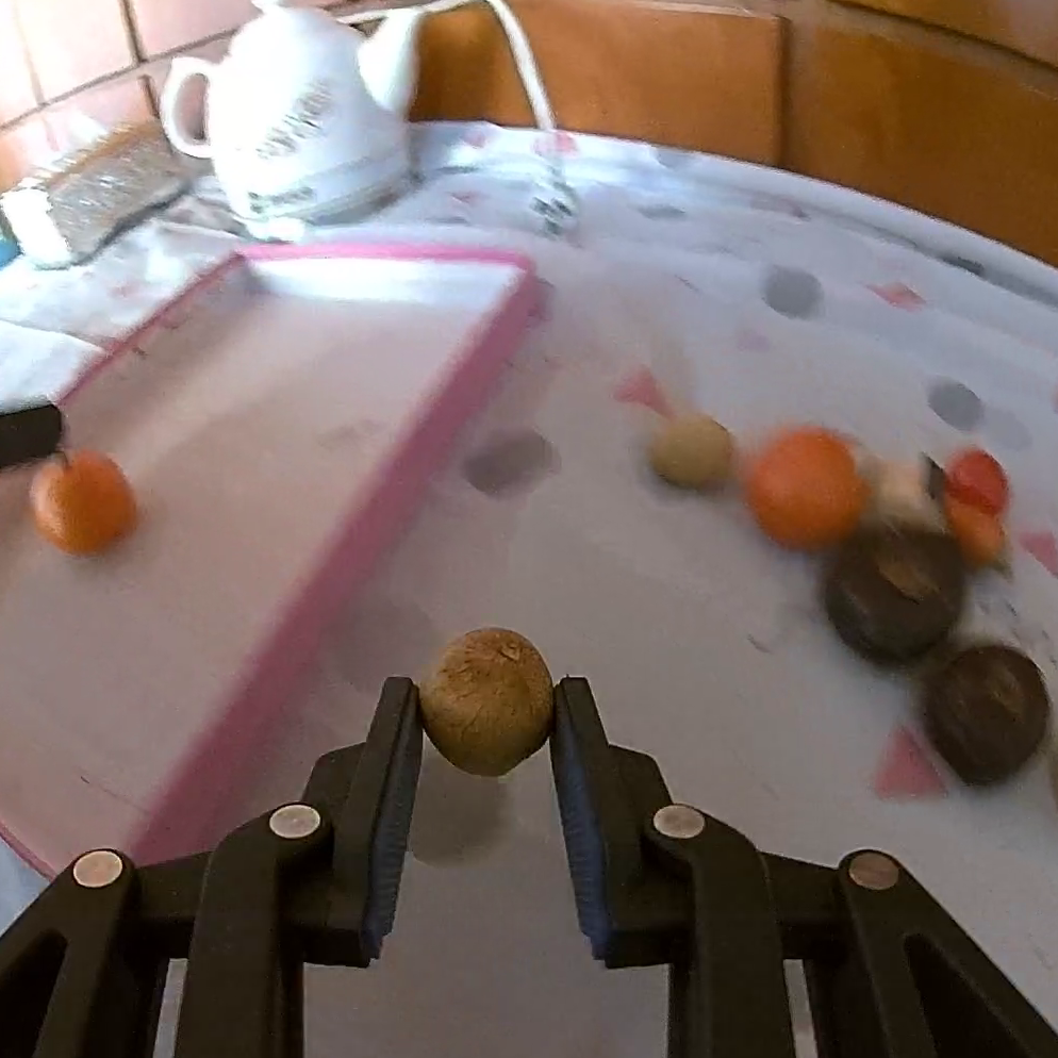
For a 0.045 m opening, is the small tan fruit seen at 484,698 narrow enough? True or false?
true
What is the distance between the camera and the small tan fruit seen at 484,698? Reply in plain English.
The small tan fruit seen at 484,698 has a depth from the camera of 0.108 m.
